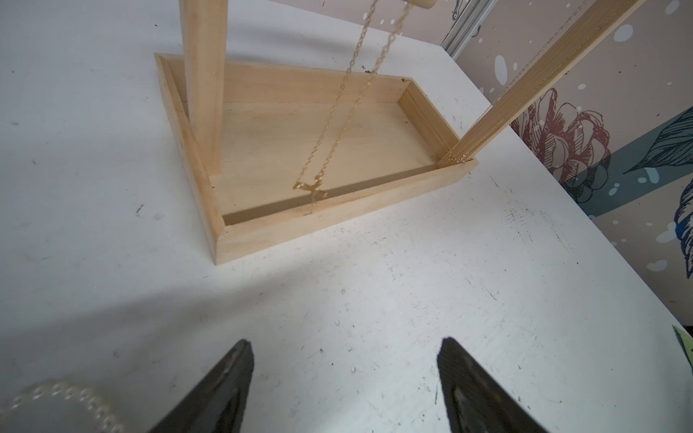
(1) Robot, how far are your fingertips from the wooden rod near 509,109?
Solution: 27.0 centimeters
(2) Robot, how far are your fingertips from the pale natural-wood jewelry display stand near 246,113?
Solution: 21.6 centimeters
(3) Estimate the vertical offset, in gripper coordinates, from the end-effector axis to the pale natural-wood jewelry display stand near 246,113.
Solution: up 6.1 centimeters
